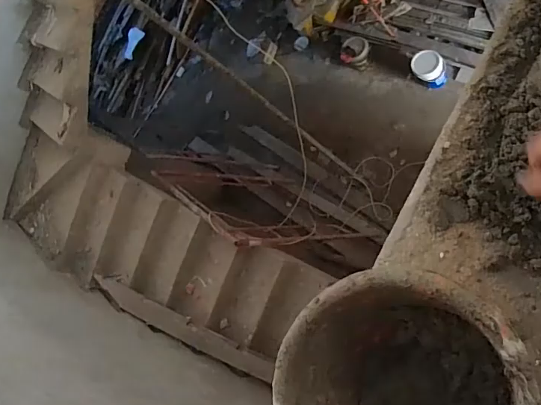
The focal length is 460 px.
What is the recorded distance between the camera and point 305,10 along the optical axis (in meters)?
4.319

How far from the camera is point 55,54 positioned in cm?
273.3

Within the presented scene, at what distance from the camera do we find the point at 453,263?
0.587 metres

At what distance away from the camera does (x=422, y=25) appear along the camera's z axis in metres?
3.919

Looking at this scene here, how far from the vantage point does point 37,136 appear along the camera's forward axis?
9.846 feet

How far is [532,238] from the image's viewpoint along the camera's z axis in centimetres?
52.4

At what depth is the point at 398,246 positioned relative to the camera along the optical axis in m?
0.641

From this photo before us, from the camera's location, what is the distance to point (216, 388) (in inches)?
99.74

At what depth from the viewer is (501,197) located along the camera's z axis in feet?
1.810
